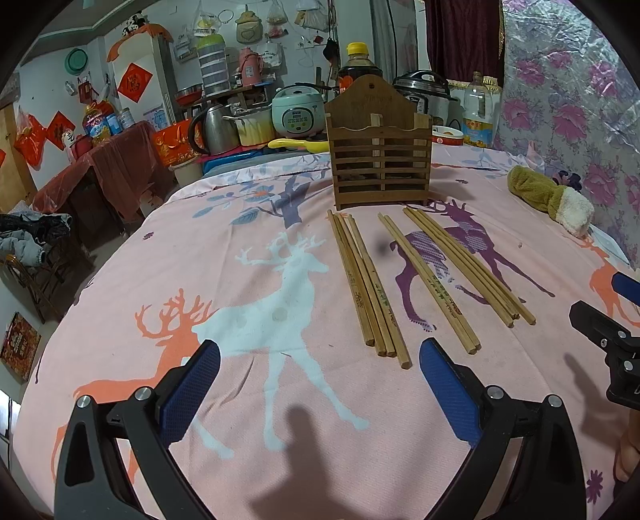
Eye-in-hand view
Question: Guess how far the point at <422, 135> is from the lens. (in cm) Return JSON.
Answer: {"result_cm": 27.5}

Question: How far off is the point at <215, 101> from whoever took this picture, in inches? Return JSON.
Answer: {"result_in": 62.4}

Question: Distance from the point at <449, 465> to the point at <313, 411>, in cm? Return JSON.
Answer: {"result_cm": 9.3}

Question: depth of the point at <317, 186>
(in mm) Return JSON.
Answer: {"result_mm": 404}

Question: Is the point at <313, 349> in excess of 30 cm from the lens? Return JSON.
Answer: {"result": false}

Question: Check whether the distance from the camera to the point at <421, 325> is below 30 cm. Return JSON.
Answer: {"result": true}

